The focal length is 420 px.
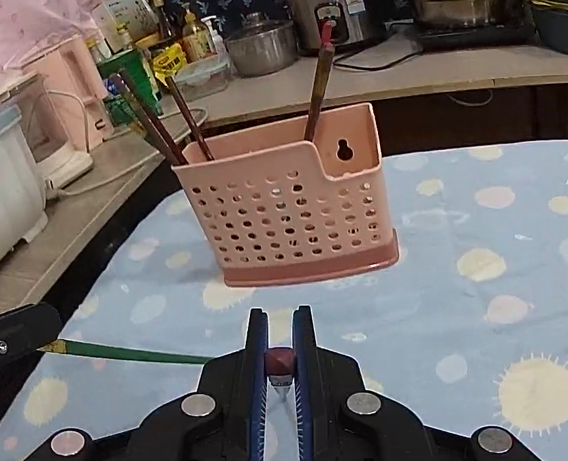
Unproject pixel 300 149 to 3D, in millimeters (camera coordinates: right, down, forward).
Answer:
(14, -66, 340)

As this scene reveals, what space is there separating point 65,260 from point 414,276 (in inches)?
16.43

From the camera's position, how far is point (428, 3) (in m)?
0.802

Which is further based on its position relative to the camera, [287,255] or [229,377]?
[287,255]

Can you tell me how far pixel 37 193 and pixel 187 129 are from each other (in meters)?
0.306

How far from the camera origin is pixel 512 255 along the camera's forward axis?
35.6 cm

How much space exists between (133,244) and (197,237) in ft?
0.360

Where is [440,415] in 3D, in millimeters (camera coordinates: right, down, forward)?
(109, 130, 261)

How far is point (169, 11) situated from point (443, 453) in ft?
4.962

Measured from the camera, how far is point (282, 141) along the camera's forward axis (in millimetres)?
402

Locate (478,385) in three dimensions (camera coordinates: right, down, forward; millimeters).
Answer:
(140, 113, 269)

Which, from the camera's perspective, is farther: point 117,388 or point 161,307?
point 161,307

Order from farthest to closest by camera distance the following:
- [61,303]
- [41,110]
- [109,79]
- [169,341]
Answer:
[109,79] > [41,110] > [61,303] > [169,341]

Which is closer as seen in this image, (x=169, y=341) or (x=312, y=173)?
(x=312, y=173)

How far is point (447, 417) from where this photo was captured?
0.259 metres

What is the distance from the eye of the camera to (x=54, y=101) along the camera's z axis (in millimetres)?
733

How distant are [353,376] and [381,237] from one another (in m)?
0.312

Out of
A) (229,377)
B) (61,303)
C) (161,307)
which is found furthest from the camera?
(61,303)

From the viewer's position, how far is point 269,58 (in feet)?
3.264

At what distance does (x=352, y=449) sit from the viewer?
0.068 metres

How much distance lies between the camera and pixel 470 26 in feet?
2.581

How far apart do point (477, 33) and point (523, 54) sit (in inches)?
4.55

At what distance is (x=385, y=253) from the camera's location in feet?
1.312
